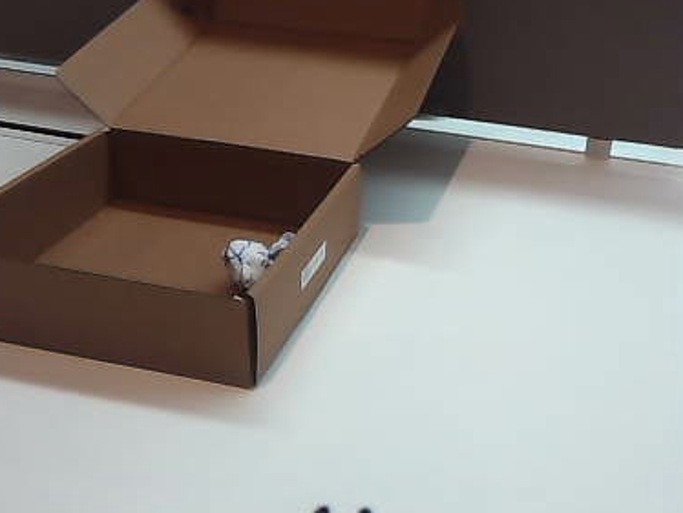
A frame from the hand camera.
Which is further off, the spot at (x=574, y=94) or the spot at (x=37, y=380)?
the spot at (x=574, y=94)
